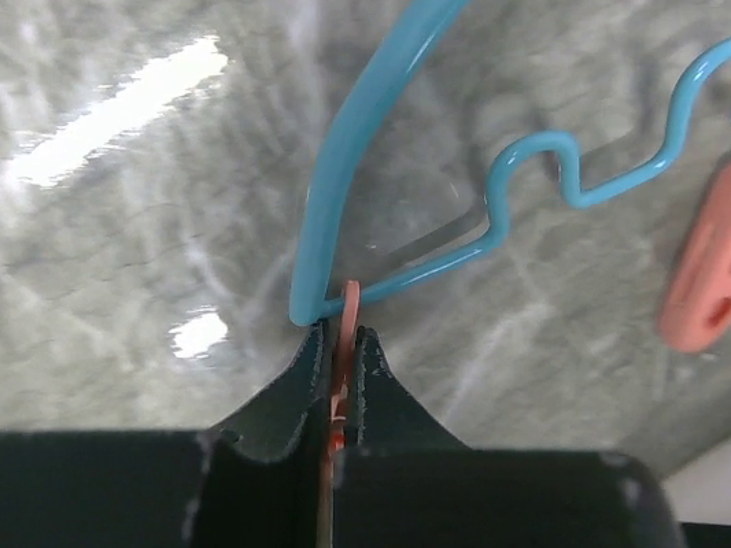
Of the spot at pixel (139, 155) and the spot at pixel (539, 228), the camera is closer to the spot at pixel (139, 155).
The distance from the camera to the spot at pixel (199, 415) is 0.16 m.
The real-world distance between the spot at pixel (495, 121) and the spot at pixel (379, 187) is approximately 0.03 m.
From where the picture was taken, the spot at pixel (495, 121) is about 0.14 m away.
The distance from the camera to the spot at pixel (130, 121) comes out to 0.13 m.
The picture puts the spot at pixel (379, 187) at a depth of 0.14 m.
